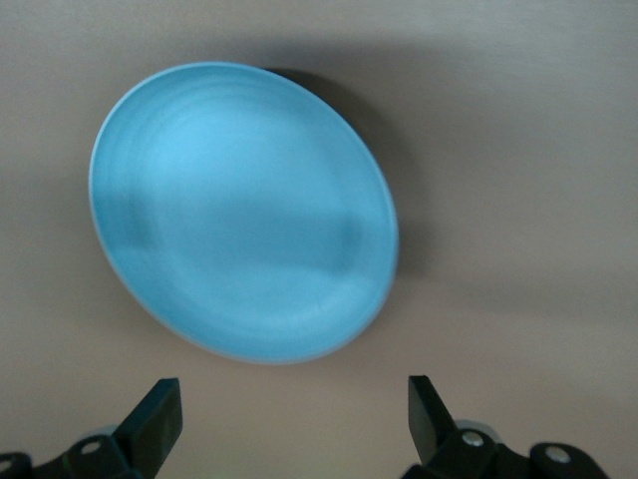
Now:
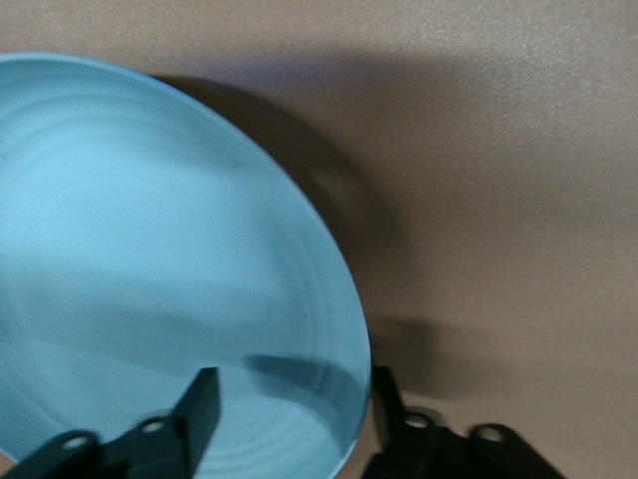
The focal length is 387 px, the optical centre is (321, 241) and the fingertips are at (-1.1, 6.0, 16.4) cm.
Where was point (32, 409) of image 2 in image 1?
[173, 294]
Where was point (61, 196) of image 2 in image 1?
[199, 147]
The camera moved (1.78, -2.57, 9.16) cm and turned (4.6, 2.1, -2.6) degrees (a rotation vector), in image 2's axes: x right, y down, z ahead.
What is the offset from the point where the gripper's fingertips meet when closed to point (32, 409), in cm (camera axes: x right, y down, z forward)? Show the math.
Match in image 1: (173, 294)
Lens distortion: small
Corrected for the turn = (173, 294) rotated by (-4.6, -2.1, 2.6) degrees = (151, 320)
Shift in x = 151 − 32 = 119 px
Pixels from centre = 151 − 321 = -170 px
Depth = (focal length × move right − pixels from centre × move ahead) / shift = (387 × 1.78 − (-170) × 9.16) / 119 = (688.86 − (-1557.2)) / 119 = 2246.06 / 119 = 18.9 cm
Right of the camera ≈ -14.3 cm
Down from the camera ≈ 8.3 cm
Offset = (right, down, depth) − fingertips = (-14.3, 8.3, 18.9) − (-1.1, 6.0, 16.4) = (-13.2, 2.3, 2.5) cm
Is that point where the fingertips would close? no
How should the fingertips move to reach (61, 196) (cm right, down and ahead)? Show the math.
Match in image 1: (199, 147)
Lens distortion: small
Corrected for the turn = (199, 147) rotated by (-4.6, -2.1, 2.6) degrees = (189, 173)
Shift in x = 189 − 61 = 128 px
Pixels from centre = 189 − 321 = -132 px
Depth = (focal length × move right − pixels from centre × move ahead) / shift = (387 × 1.78 − (-132) × 9.16) / 128 = (688.86 − (-1209.12)) / 128 = 1897.98 / 128 = 14.8 cm
Right of the camera ≈ -10.1 cm
Down from the camera ≈ -1.7 cm
Offset = (right, down, depth) − fingertips = (-10.1, -1.7, 14.8) − (-1.1, 6.0, 16.4) = (-9.0, -7.7, -1.6) cm
Is that point where the fingertips would close? no
